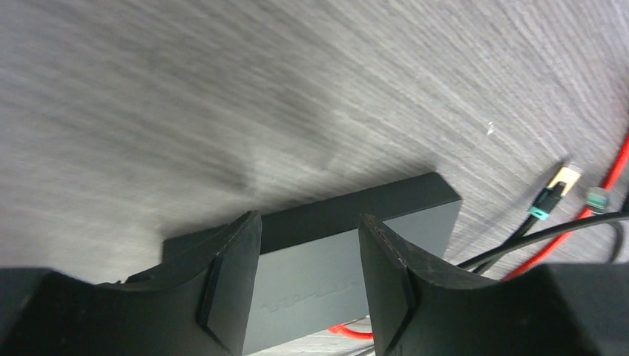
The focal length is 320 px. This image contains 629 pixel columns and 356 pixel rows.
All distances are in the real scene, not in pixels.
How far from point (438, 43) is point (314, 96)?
5.8 cm

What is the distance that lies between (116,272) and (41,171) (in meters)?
0.067

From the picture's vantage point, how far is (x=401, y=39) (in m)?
0.132

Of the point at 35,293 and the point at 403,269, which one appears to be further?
the point at 403,269

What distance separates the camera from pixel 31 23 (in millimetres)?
93

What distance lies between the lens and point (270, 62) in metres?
0.121

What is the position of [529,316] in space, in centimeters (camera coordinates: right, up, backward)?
(2.5, -1.6, -3.7)

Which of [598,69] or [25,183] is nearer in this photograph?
[25,183]

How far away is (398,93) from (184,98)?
0.093 m

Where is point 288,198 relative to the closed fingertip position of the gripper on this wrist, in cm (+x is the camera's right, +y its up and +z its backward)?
(-1.1, 0.8, -1.9)

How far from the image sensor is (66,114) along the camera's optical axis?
4.37 inches

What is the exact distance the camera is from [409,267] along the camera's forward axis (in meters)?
0.081

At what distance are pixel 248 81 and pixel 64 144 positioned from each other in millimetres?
71

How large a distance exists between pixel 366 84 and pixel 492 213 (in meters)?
0.166

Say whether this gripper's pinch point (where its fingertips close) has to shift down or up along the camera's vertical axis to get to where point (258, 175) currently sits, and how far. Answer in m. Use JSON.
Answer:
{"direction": "up", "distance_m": 0.020}

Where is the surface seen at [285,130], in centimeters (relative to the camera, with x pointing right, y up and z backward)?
(-1.3, 2.1, -14.2)

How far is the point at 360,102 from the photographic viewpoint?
0.474ft

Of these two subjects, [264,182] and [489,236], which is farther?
[489,236]

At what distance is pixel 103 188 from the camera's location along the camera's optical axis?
13.3 cm

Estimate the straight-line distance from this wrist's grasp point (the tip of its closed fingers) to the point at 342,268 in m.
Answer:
0.047

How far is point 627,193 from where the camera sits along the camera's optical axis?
289mm

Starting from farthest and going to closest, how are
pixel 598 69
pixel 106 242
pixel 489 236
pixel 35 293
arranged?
pixel 489 236 > pixel 598 69 > pixel 106 242 > pixel 35 293

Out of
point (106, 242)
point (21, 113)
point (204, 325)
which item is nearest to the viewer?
point (204, 325)

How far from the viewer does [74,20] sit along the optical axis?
0.096m

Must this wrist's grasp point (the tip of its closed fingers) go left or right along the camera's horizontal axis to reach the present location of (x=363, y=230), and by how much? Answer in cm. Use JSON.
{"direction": "right", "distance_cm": 2.3}

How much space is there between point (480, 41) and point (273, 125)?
0.101m

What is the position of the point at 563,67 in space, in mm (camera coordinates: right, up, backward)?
(133, 59, -169)
